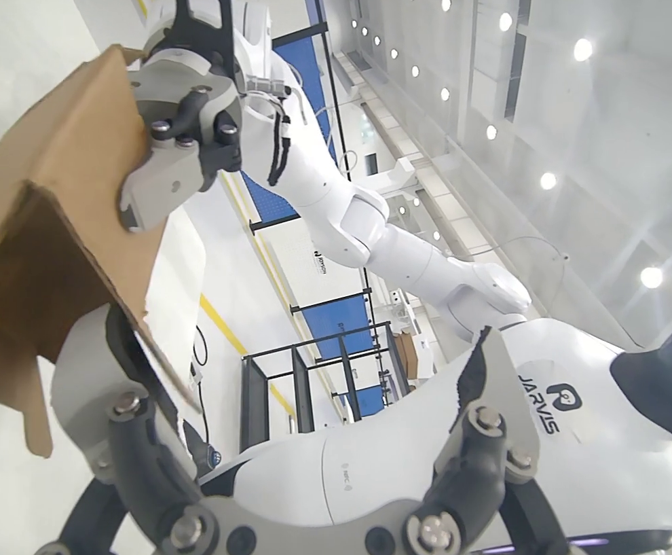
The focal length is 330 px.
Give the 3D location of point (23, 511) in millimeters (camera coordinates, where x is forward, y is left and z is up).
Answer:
(181, 218, -161)

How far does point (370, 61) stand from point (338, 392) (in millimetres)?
6158

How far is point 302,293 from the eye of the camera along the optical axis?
4045 millimetres

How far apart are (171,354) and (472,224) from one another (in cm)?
572.0

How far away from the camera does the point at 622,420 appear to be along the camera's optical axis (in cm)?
33.7

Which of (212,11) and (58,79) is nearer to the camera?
(212,11)

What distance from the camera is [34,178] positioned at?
0.077 meters

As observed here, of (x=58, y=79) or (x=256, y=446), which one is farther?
(x=256, y=446)

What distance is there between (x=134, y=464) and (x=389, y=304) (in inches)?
177.52

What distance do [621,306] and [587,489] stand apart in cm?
432.5

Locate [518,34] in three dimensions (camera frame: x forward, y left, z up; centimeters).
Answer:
(394.6, -209.6, 278.3)

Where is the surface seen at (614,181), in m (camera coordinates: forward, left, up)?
(3.273, -2.705, 0.938)

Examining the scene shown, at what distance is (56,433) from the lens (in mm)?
229

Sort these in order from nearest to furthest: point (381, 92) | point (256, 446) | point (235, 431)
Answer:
point (256, 446), point (235, 431), point (381, 92)

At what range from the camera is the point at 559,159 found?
3810 mm

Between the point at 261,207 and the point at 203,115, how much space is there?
3.440 meters

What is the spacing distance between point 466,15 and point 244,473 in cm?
562.8

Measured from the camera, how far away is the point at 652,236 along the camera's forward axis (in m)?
3.044

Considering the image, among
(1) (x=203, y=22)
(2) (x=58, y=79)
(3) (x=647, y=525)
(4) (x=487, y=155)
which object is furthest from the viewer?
(4) (x=487, y=155)

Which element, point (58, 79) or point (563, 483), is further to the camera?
point (58, 79)

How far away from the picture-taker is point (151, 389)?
0.081 meters

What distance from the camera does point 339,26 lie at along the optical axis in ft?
20.297

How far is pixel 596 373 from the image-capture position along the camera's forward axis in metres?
0.377
